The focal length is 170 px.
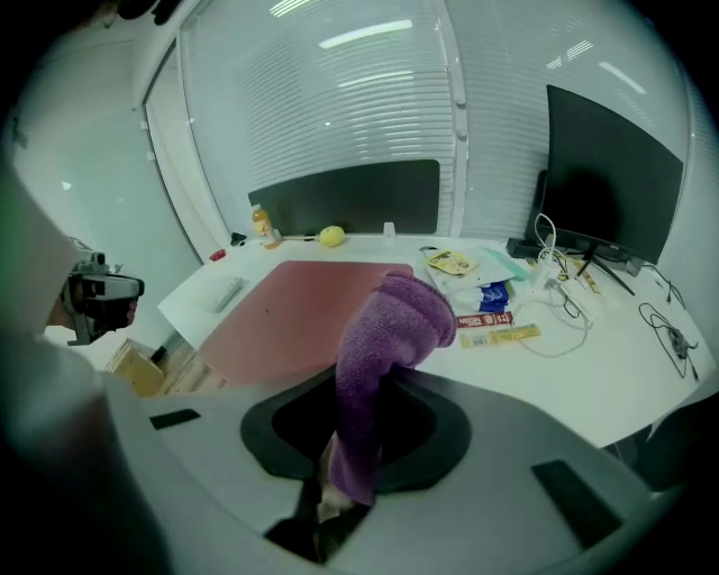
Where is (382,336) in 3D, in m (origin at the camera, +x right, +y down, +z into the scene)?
(0.010, 0.026, 0.083)

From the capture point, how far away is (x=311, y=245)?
64.6 cm

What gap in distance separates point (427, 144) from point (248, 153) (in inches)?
28.51

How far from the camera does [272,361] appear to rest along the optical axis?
0.272 meters

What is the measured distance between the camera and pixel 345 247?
578 mm

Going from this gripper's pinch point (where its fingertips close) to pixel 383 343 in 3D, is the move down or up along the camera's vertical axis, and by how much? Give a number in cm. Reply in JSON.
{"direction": "up", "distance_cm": 2.4}

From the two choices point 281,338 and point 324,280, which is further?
point 324,280

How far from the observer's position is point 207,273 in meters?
0.637

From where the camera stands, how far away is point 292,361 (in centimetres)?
26.9

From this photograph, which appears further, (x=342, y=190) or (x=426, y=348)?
(x=342, y=190)

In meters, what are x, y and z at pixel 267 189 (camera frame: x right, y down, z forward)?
(-0.393, -0.398, 0.605)

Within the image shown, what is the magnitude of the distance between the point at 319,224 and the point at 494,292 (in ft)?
2.032

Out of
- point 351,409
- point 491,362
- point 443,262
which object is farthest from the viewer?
point 443,262

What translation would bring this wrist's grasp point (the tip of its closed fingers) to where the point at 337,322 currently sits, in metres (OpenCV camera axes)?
(-0.040, 0.022, 0.217)

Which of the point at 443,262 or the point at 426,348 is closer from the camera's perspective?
the point at 426,348

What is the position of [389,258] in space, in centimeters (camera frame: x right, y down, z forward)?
(7.8, -7.3, 47.9)

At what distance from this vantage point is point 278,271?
52.3cm

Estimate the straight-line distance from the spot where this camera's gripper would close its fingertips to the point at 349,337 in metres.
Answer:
0.032

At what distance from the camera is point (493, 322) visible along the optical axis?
25.7cm

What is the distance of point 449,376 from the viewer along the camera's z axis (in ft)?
0.698

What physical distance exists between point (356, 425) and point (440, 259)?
353 mm

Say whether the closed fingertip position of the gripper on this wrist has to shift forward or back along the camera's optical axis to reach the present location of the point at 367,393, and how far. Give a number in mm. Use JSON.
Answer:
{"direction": "back", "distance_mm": 27}

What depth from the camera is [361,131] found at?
428mm

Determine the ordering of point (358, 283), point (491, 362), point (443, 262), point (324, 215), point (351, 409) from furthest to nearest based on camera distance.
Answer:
point (324, 215), point (358, 283), point (443, 262), point (491, 362), point (351, 409)

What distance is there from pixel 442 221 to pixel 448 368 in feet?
1.553

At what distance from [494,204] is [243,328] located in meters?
0.784

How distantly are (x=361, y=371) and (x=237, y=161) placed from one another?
3.257 ft
